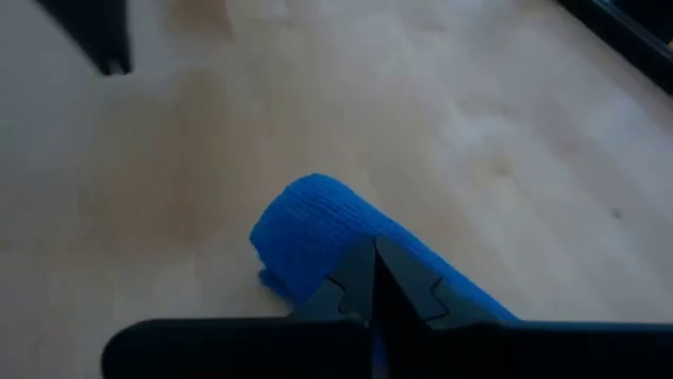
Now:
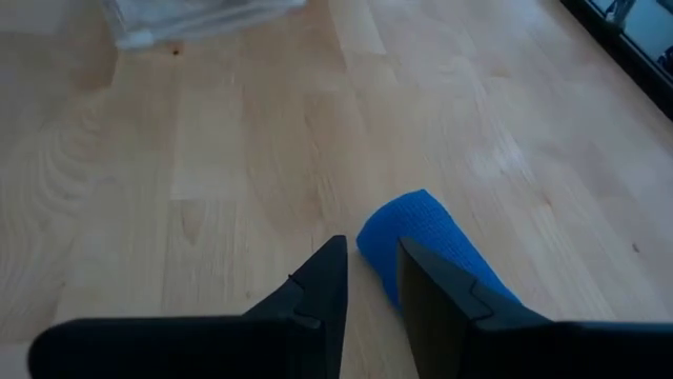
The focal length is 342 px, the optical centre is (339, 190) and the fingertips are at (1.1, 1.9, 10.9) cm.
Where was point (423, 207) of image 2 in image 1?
[321, 193]
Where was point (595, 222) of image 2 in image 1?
[564, 189]
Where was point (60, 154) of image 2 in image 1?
out of view
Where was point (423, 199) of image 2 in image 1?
[319, 184]
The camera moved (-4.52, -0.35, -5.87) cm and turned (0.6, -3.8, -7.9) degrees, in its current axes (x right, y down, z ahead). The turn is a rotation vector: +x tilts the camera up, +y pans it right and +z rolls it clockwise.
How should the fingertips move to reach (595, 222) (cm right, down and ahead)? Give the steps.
Same point in image 1: (564, 189)
Lens distortion: small
Without the rotation = (564, 189) rotated by (-0.6, 3.8, 7.9) degrees = (596, 227)
Disparity in y = 227 - 222 = 5 px, too small to triangulate
Estimated depth ≈ 24.8 cm
Right of the camera ≈ 18.9 cm
Down from the camera ≈ 2.3 cm
Offset = (right, down, depth) - fingertips = (18.9, 2.3, 24.8) - (1.1, 1.9, 10.9) = (17.8, 0.4, 13.9) cm
Is that point where the fingertips would close? no
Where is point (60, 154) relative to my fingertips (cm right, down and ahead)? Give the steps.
Same point in image 1: out of view, so can't triangulate
Estimated depth ≈ 19.4 cm
Right of the camera ≈ -16.1 cm
Down from the camera ≈ -2.1 cm
Offset = (right, down, depth) - fingertips = (-16.1, -2.1, 19.4) - (1.1, 1.9, 10.9) = (-17.2, -4.0, 8.5) cm
Is that point where the fingertips would close? no
